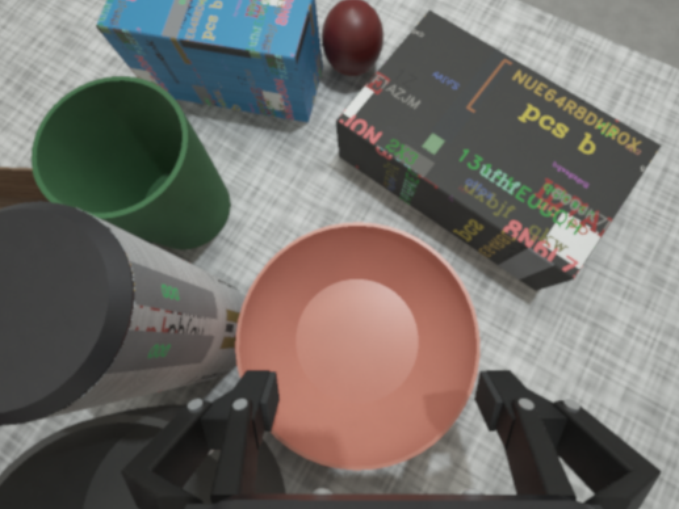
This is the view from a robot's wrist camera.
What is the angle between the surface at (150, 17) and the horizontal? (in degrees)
0 degrees

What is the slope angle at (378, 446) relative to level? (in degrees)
62 degrees

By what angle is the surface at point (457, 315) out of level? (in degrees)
63 degrees

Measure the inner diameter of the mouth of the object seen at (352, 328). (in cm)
12.2cm

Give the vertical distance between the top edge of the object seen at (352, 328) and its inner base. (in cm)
3.6cm

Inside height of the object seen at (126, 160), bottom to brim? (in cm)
6.9cm

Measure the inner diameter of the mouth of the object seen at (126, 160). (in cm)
7.0cm

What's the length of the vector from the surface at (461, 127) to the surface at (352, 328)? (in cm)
13.5cm

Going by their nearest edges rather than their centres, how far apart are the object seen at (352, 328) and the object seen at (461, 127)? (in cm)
3.1cm

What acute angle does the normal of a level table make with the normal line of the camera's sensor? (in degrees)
16 degrees

